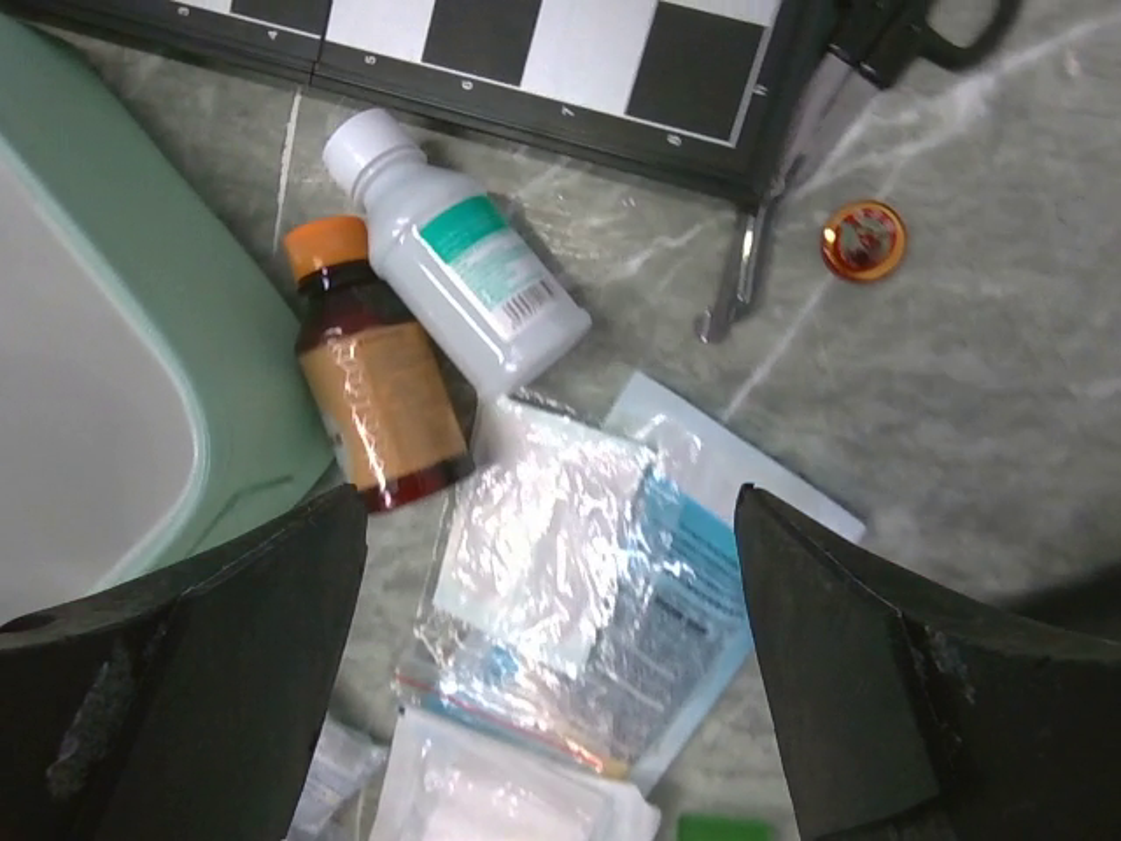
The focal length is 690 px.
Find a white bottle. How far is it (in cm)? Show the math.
Position in the image: (445, 249)
Edge pixels: (343, 126), (545, 369)
Size in pixels = √((545 - 343)² + (369 - 126)²) = 316 px
Real size ≈ 10.2 cm
Distance = focal length × real size / size in pixels = 690 × 10.2 / 316 = 22.3 cm
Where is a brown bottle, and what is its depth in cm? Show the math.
Position in the image: (363, 351)
Edge pixels: (314, 222), (421, 497)
Size in pixels = √((421 - 314)² + (497 - 222)²) = 295 px
Real size ≈ 9.7 cm
Distance = focal length × real size / size in pixels = 690 × 9.7 / 295 = 22.7 cm
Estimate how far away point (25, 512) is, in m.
0.299
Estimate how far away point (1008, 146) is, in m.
0.218
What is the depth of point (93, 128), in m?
0.234
